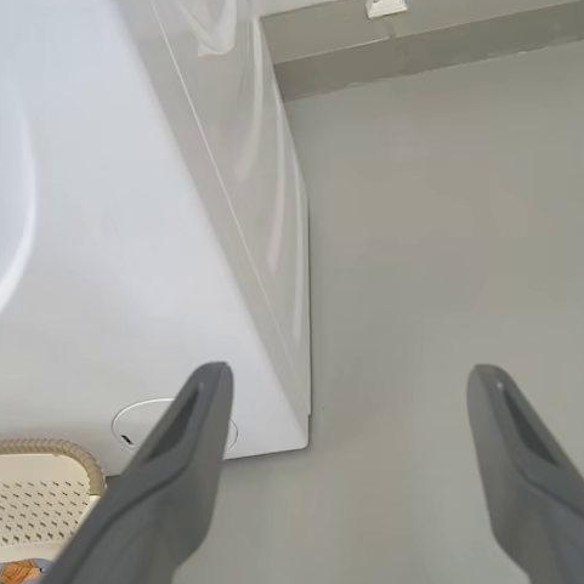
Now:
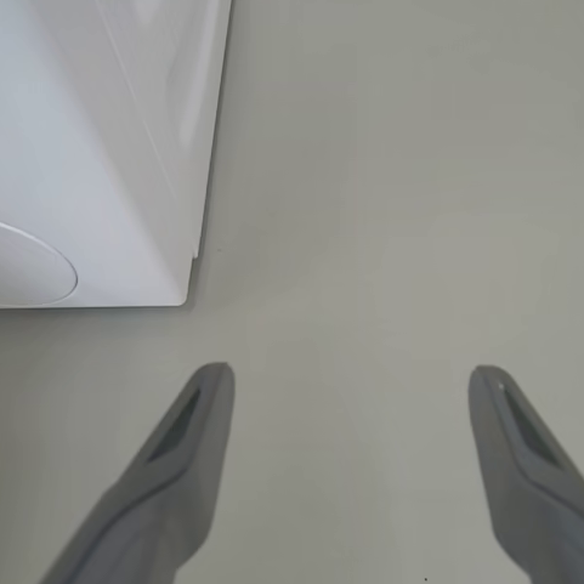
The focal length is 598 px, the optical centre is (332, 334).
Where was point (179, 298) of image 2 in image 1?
[303, 442]
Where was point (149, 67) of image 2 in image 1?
[274, 293]
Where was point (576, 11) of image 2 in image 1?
[564, 194]
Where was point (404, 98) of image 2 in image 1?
[445, 279]
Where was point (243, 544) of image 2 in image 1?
out of view
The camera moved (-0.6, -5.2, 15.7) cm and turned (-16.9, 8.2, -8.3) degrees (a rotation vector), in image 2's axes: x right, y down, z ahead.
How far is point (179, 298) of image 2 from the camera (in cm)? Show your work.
Match in image 1: (303, 442)
Lens distortion: small
Without the rotation = (303, 442) rotated by (16.9, -8.2, 8.3) degrees = (214, 253)
Parallax in y = 253 - 298 = -45 px
Pixels from centre = 253 - 334 = -81 px
Depth = (focal length * move down - pixels from centre * move ahead) / parallax = (598 * (-5.2) - (-81) * 15.7) / (-45) = (-3109.6 - (-1271.7)) / (-45) = -1837.9 / (-45) = 40.8 cm
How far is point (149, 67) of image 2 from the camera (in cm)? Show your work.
Match in image 1: (274, 293)
Lens distortion: small
Without the rotation = (274, 293) rotated by (16.9, -8.2, 8.3) degrees = (199, 88)
Parallax in x = 199 - 149 = 50 px
Pixels from centre = 199 - 332 = -133 px
Depth = (focal length * move right - pixels from centre * move ahead) / parallax = (598 * (-0.6) - (-133) * 15.7) / 50 = (-358.8 - (-2088.1)) / 50 = 1729.3 / 50 = 34.6 cm
